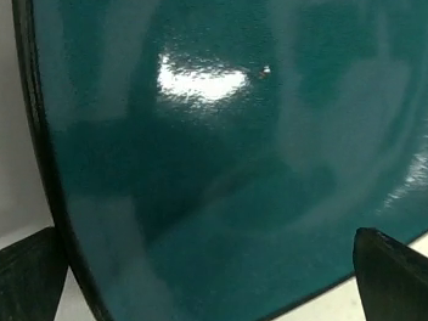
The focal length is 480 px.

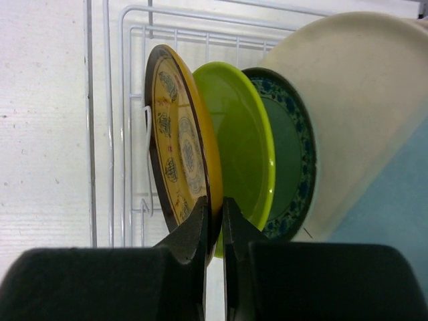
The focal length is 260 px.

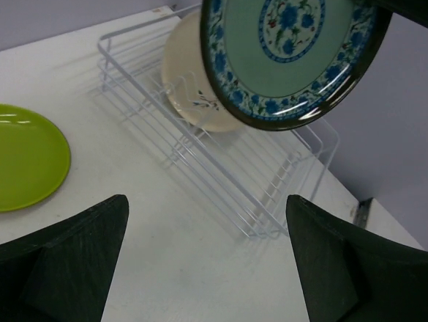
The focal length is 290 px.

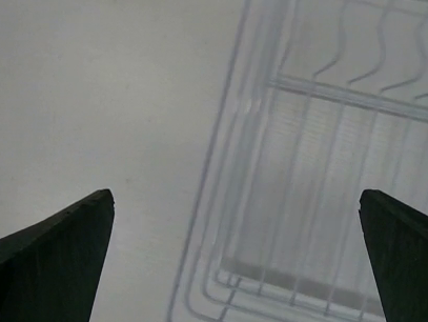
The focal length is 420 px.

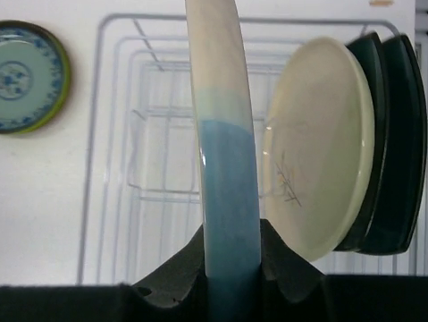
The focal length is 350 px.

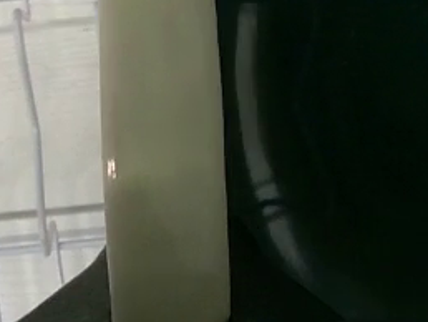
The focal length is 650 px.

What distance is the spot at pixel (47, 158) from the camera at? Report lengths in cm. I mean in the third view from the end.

43.8 centimeters

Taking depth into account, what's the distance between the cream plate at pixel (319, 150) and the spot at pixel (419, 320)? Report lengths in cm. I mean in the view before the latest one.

27.8 centimeters

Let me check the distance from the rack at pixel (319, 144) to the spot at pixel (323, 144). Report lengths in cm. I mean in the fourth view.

0.4 centimeters

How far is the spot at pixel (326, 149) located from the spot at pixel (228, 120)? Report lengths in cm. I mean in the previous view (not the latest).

21.2 centimeters

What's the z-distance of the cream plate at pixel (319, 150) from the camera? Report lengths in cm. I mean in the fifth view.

29.7 centimeters

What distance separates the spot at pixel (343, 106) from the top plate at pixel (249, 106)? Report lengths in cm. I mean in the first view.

4.7 centimeters

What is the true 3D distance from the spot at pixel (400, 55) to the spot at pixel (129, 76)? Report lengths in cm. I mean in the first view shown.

12.3 centimeters

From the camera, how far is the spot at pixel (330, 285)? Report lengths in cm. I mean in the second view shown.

3.1 centimeters

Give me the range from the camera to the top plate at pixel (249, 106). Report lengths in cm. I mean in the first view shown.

17.2 centimeters

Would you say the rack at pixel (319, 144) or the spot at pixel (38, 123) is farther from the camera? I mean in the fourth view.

The spot at pixel (38, 123)

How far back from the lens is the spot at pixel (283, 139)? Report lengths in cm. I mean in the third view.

69.2 centimeters

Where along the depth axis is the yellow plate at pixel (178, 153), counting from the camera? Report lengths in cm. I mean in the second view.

19.5 centimeters

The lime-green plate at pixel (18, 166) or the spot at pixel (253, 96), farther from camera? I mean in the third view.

The lime-green plate at pixel (18, 166)

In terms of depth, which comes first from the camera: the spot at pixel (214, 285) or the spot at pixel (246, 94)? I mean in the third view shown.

The spot at pixel (246, 94)

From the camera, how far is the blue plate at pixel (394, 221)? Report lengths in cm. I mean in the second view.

15.1 centimeters

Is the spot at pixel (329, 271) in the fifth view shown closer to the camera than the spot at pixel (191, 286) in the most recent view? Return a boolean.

False

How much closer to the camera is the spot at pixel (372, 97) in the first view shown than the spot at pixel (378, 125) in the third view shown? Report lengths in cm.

45.3 centimeters

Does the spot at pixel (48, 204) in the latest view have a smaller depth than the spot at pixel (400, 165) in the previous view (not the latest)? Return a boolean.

False

